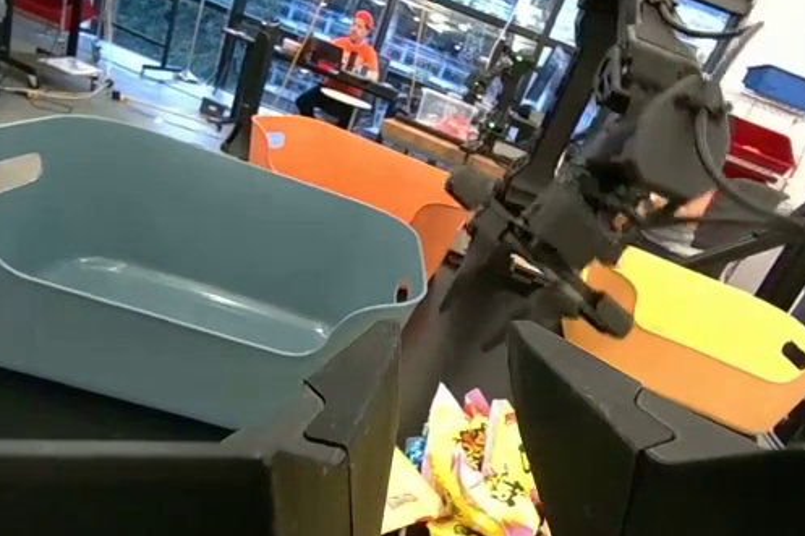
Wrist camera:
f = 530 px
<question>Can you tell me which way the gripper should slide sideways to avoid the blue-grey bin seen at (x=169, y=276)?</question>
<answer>right</answer>
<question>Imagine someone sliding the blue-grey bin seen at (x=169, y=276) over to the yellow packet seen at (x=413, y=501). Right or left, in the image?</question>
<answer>right</answer>
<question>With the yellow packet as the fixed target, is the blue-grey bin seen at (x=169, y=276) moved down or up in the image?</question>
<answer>down</answer>
